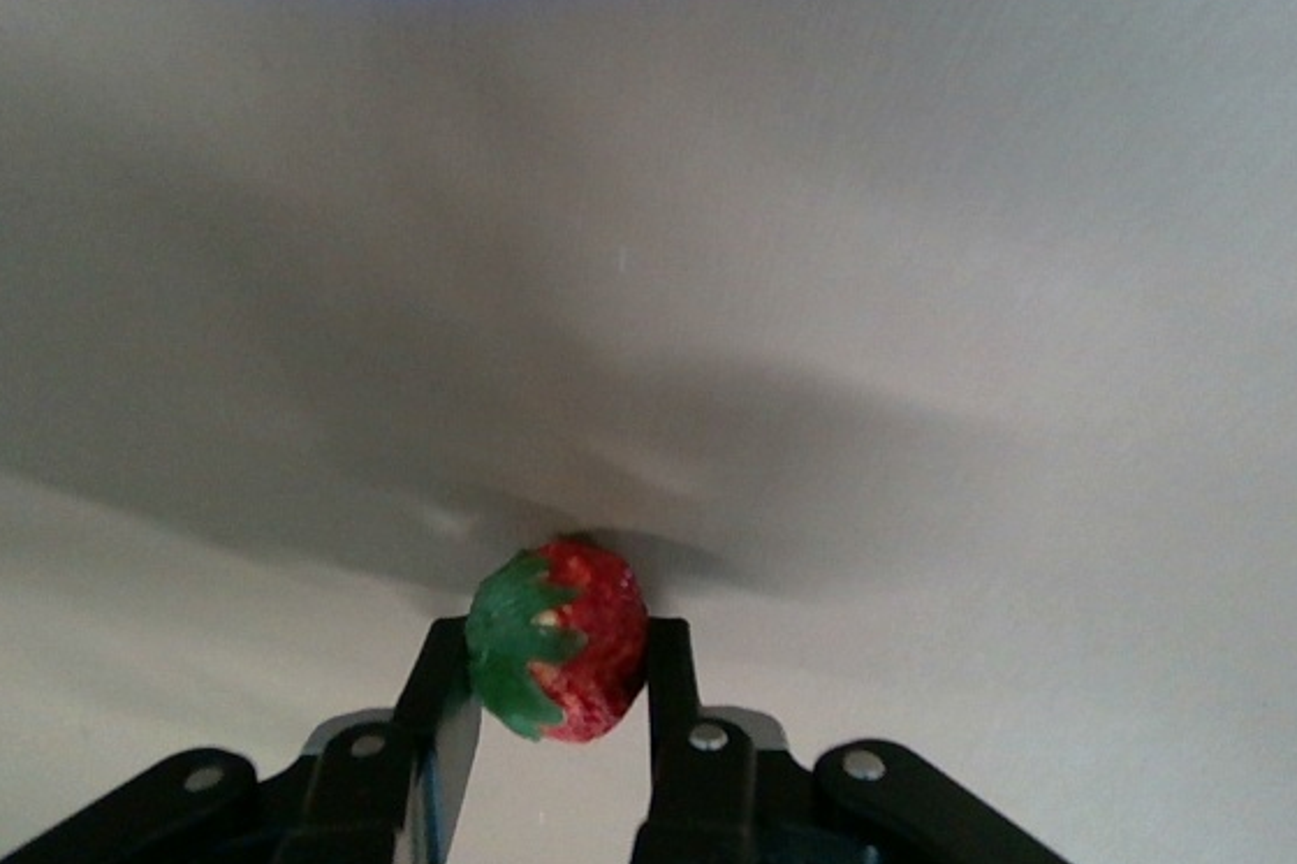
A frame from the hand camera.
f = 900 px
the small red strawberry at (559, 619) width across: 3.0 cm
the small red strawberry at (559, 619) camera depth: 14.6 cm
